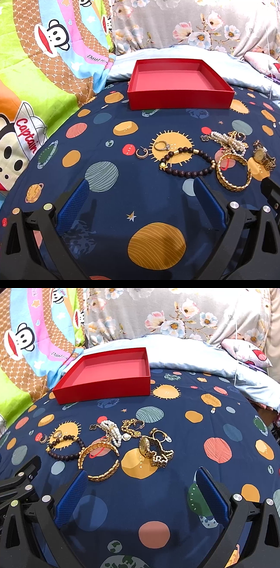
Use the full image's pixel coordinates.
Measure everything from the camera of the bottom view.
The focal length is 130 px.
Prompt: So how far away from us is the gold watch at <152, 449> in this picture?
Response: Roughly 17.9 cm.

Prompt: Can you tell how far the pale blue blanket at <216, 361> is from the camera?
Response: Roughly 52.1 cm.

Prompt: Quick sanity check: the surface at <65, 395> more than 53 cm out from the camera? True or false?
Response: False.

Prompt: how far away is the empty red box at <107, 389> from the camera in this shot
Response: Roughly 27.5 cm.

